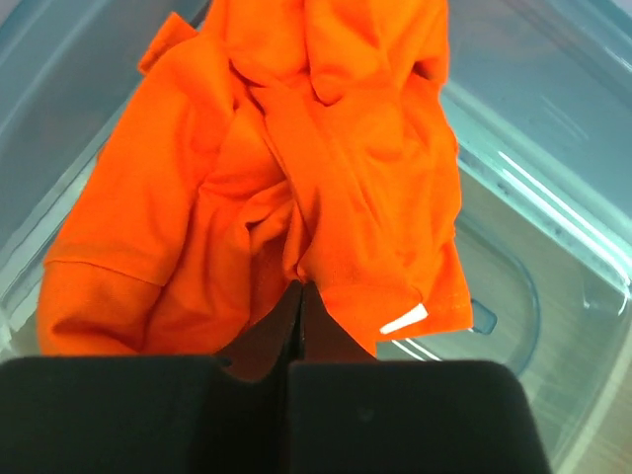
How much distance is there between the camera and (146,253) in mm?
129

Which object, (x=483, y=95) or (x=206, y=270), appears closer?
(x=206, y=270)

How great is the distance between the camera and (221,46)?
0.14 metres

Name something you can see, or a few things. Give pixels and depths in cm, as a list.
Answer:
- translucent blue-green tub (553, 147): 21.3 cm
- crumpled bright orange t-shirt (296, 168): 13.6 cm

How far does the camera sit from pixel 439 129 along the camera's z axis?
0.17 metres

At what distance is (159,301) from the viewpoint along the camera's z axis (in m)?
0.14

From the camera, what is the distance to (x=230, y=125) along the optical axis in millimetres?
138

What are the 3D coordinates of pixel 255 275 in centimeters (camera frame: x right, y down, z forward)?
(-2.4, 1.2, 14.7)

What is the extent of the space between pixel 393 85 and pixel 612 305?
8.01 inches

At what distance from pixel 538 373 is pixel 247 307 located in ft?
0.61

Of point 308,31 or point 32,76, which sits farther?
point 32,76

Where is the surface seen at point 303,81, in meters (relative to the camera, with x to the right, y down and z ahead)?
(-0.006, -0.065, 0.154)

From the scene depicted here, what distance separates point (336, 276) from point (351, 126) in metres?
0.06

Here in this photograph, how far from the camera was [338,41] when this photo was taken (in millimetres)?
148

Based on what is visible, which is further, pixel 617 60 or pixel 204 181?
pixel 617 60

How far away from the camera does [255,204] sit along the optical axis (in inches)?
5.56

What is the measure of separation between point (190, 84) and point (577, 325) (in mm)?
250

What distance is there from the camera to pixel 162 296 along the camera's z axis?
0.14 m
